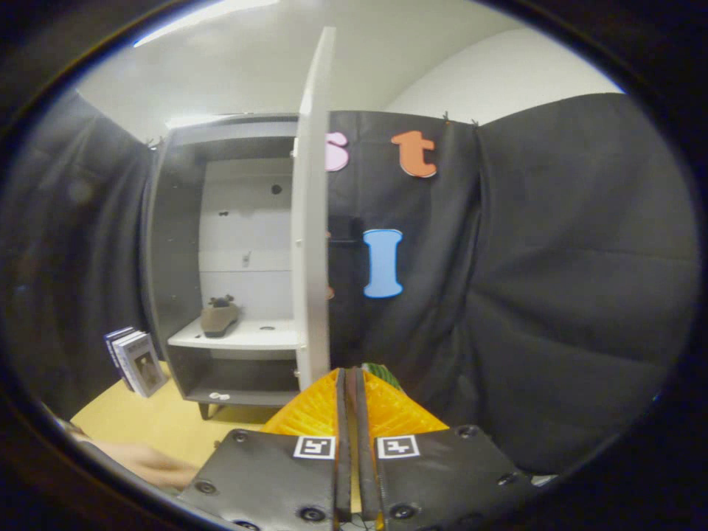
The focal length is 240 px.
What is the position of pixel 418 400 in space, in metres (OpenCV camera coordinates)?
(0.345, 0.817, 1.067)

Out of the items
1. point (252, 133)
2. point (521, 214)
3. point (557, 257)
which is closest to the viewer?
point (252, 133)

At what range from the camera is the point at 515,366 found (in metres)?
0.726

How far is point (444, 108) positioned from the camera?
3.848 feet

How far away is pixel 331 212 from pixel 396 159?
0.390 m

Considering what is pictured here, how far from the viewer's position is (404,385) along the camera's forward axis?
1.033 metres

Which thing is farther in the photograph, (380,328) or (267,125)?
(380,328)

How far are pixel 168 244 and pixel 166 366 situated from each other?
2.299 ft

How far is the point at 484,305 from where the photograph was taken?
927mm

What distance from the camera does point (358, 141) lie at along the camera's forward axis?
0.935 meters

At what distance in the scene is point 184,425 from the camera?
1.331 ft

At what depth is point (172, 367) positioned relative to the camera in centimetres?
41.0

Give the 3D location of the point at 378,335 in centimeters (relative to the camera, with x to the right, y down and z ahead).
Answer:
(10.5, 33.9, 98.6)

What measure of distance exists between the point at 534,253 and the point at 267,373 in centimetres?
104.3

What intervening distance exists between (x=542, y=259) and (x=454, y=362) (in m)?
0.691

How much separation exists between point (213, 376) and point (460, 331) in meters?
1.034

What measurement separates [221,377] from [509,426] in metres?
1.160

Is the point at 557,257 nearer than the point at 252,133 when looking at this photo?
No

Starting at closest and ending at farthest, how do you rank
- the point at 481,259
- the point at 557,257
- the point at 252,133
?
the point at 252,133, the point at 557,257, the point at 481,259

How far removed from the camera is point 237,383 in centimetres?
55.7

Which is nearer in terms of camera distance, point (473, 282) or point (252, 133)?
point (252, 133)

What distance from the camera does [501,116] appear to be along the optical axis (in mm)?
805

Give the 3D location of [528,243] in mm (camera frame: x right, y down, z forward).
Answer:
(665, -104, 749)
